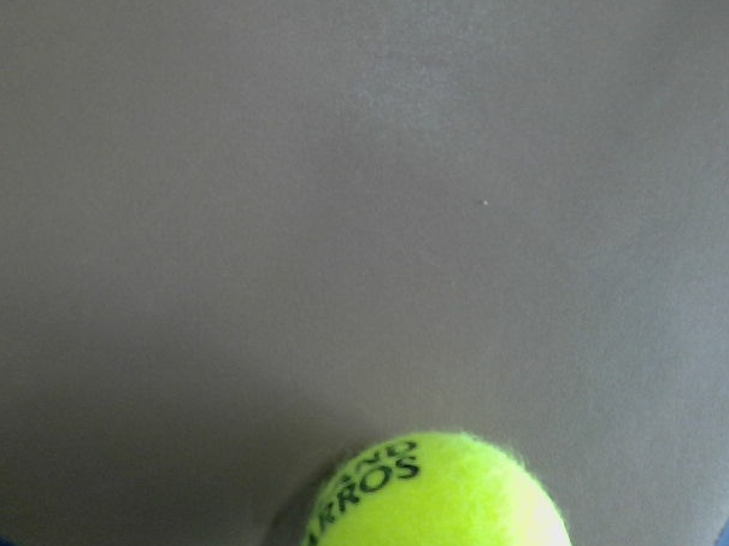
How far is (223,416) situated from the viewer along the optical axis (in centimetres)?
16.1

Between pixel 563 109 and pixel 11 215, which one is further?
pixel 563 109

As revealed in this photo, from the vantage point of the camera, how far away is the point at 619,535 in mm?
181

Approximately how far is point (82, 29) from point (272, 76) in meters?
0.052

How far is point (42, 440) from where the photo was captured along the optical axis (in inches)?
6.07

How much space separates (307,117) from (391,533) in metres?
0.111

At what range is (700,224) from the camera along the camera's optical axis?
0.596ft

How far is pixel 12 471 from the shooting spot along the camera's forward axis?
0.503 ft

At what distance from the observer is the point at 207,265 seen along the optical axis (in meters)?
0.159

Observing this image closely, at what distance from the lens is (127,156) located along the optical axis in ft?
0.508

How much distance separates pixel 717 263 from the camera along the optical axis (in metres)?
0.183

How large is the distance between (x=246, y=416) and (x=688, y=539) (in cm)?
15.2

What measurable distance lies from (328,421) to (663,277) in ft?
0.383

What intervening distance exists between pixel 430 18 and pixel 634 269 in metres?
0.101

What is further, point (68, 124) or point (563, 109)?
point (563, 109)

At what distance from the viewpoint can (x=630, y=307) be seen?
179 mm

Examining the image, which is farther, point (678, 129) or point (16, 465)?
point (678, 129)

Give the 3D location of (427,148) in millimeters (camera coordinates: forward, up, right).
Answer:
(167, 37, 19)

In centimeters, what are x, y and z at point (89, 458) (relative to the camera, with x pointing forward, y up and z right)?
(15.6, -5.2, -7.7)

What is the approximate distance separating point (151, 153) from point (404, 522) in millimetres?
116

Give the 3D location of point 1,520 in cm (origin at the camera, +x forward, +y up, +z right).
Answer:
(15.3, -6.8, -10.0)
